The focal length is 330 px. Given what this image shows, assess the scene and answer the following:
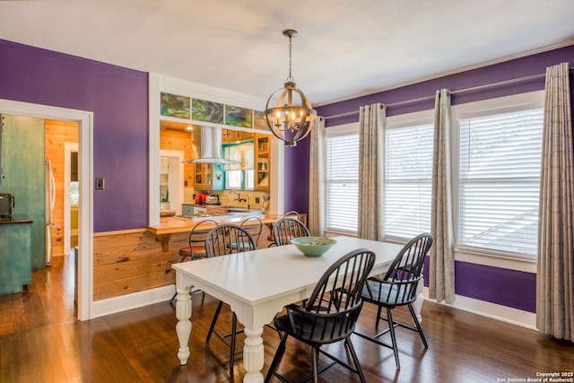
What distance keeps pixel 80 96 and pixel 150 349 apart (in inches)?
96.8

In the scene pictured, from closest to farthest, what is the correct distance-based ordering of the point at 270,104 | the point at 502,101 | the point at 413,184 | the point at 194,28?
the point at 194,28 < the point at 502,101 < the point at 413,184 < the point at 270,104

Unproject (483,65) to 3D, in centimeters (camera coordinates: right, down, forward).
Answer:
(204, -130, 338)

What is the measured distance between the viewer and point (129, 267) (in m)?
3.53

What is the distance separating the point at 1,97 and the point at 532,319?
5168 mm

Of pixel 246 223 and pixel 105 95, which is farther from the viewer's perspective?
pixel 246 223

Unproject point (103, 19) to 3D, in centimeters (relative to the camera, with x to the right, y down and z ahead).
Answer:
(-139, -130, 246)

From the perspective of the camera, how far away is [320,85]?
414cm

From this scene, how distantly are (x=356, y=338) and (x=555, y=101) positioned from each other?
2699mm

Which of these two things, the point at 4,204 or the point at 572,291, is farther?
the point at 4,204

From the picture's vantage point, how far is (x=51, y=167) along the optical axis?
5609mm

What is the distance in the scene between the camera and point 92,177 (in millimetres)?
3260

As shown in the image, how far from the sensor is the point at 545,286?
2.85 m

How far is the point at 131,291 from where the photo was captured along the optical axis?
11.5 feet

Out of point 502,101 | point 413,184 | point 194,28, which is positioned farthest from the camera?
point 413,184

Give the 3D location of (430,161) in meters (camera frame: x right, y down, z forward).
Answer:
(1.67, -0.35, 3.81)

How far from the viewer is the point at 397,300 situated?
95.3 inches

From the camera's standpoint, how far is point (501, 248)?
10.7ft

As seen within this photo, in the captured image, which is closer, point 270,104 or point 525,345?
point 525,345

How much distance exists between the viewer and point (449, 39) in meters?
2.82

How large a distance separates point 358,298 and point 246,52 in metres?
2.38

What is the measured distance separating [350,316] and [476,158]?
7.90ft

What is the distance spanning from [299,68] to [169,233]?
229 cm
